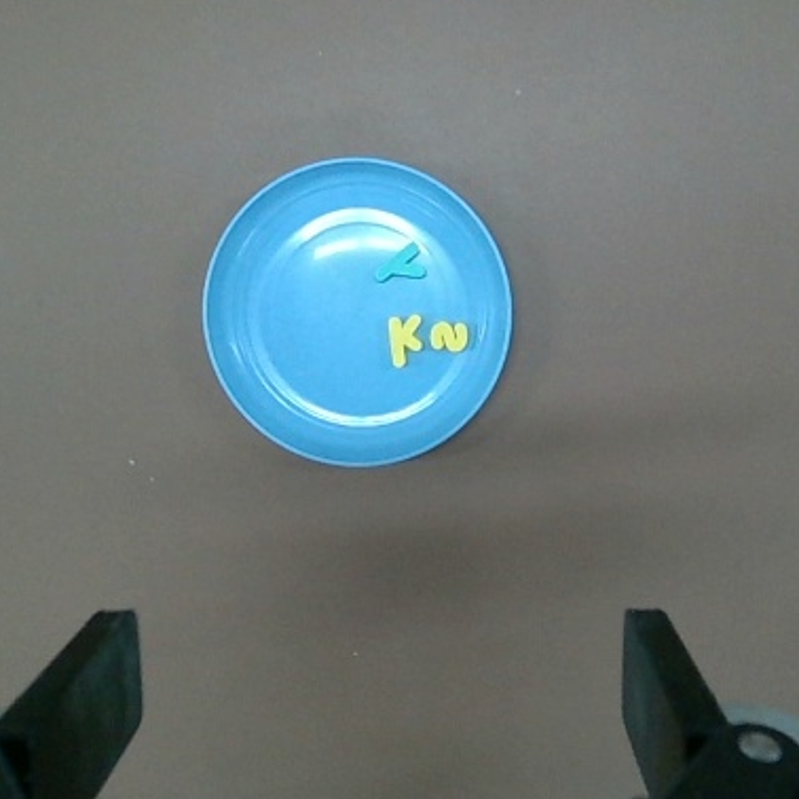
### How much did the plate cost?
I can't tell the plate's price from a photo.

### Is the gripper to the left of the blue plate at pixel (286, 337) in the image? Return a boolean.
False

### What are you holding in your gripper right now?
Nothing

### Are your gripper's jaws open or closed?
Open, wide apart

